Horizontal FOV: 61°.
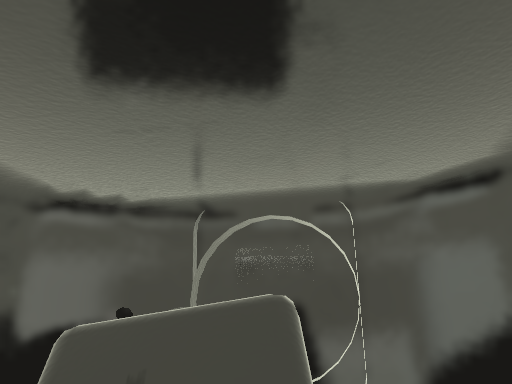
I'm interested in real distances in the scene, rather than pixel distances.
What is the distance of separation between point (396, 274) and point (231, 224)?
0.083ft

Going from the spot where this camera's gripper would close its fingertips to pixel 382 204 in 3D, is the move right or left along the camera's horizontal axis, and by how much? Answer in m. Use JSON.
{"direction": "right", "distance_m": 0.028}

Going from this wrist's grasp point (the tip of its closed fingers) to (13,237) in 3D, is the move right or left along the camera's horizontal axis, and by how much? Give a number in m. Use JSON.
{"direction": "left", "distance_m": 0.022}

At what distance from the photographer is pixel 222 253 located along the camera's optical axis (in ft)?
0.219

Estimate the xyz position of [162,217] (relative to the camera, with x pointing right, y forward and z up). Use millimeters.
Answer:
(-15, 68, -4)

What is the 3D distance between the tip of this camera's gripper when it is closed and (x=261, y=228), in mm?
92

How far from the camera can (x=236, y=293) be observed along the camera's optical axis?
0.212 feet

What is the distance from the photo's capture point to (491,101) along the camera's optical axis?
0.124 feet

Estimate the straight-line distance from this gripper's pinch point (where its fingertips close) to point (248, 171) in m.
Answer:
0.105

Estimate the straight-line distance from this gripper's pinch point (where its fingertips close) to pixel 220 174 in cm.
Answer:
10.3

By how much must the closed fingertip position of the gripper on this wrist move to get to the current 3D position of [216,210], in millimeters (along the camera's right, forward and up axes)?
(4, -91, 5)

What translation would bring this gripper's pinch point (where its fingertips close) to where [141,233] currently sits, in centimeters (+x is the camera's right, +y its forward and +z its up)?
(-0.8, -9.0, 0.1)

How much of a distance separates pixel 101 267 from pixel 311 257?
31 millimetres

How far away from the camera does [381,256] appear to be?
6.2 centimetres

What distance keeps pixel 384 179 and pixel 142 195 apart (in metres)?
0.034

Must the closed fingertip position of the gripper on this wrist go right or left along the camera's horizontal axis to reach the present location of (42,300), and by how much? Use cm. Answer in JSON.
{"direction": "left", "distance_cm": 1.9}

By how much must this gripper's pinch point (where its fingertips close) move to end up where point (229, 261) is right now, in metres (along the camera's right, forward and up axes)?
(0.006, -0.092, -0.003)

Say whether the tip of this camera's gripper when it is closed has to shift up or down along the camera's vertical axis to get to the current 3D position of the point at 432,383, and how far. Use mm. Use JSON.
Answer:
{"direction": "down", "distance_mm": 17}
